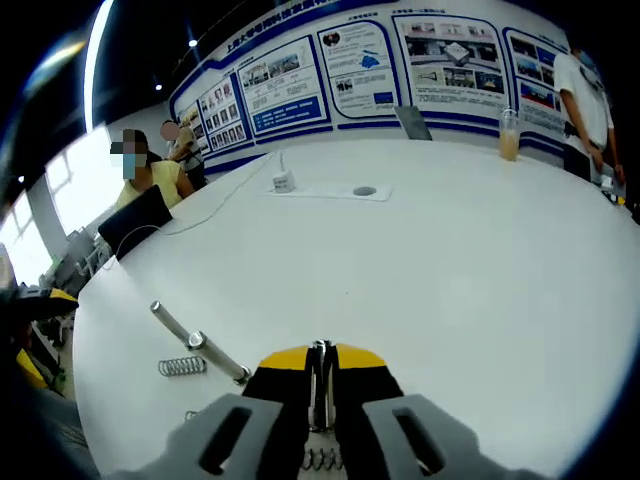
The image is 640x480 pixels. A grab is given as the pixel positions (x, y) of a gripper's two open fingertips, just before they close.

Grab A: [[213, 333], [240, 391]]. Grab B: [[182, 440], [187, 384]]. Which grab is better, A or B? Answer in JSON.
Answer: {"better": "A", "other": "misses"}

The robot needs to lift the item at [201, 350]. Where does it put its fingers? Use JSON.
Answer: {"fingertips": [[208, 379], [236, 344]]}

